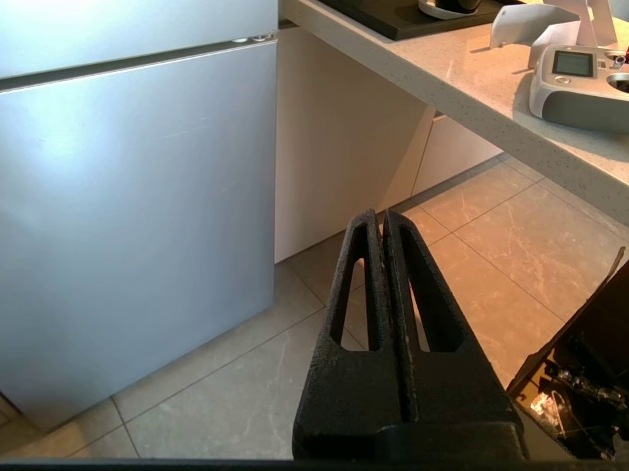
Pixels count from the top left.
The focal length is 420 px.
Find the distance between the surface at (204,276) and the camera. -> 99 centimetres
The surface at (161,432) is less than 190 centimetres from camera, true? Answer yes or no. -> yes
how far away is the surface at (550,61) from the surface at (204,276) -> 79 centimetres
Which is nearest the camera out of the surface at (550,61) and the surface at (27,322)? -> the surface at (550,61)
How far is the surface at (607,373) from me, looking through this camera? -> 107 centimetres
